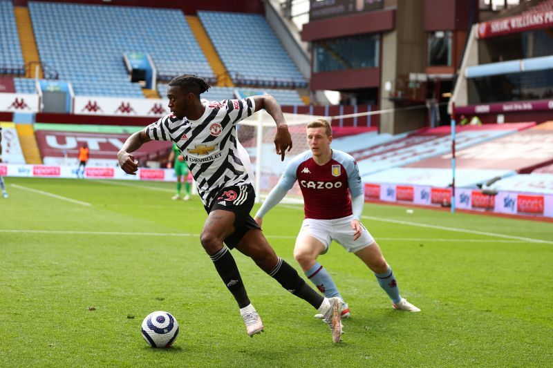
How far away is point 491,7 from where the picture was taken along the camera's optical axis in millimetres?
40469

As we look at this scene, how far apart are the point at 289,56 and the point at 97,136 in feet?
57.0

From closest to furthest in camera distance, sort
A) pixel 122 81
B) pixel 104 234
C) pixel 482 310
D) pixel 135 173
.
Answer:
pixel 135 173
pixel 482 310
pixel 104 234
pixel 122 81

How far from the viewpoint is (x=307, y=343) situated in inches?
238

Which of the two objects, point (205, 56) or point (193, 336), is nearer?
point (193, 336)

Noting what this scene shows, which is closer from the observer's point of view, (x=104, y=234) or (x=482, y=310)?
(x=482, y=310)

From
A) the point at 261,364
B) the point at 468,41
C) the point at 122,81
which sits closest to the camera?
the point at 261,364

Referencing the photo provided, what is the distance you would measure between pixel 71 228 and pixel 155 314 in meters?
9.49

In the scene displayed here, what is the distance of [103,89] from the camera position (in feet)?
163

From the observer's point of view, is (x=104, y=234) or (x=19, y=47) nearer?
(x=104, y=234)

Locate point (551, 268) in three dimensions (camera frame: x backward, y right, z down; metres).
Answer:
(-11.30, 3.83, 1.17)

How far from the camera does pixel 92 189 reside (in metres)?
30.4

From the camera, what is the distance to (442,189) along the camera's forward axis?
26.1 m

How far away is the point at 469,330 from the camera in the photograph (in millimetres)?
6680

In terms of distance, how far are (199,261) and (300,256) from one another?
3882 millimetres

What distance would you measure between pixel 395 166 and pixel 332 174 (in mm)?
28259

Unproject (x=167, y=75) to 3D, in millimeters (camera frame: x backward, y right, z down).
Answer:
(-51938, -6956, -6934)

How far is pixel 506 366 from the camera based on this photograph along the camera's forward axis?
5.41 metres

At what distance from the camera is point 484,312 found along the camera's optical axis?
759 cm

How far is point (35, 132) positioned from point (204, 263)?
37.2m

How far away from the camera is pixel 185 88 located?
19.3 feet

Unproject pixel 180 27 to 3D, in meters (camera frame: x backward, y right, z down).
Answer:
(-57.38, -6.81, -11.03)

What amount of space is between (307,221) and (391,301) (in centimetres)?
124
